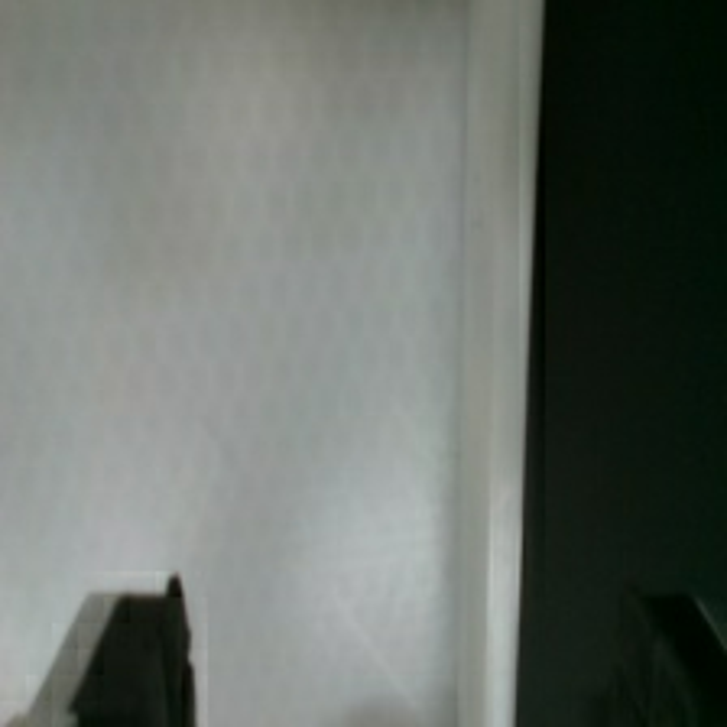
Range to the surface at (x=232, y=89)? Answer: It's roughly 11.1 centimeters from the lens.
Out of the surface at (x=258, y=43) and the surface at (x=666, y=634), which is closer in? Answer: Going with the surface at (x=666, y=634).
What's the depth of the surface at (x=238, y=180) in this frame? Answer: I'd estimate 11.5 centimeters.
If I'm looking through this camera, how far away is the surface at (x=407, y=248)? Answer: The surface at (x=407, y=248) sits about 12.0 centimeters away.
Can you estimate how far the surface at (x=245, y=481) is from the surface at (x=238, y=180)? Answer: About 4.2 centimeters.
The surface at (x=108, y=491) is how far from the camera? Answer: Depth: 12.4 centimeters.
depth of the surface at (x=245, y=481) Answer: It's 12.7 centimeters away.
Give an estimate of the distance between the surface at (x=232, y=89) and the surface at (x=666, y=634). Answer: I'd say 9.8 centimeters.
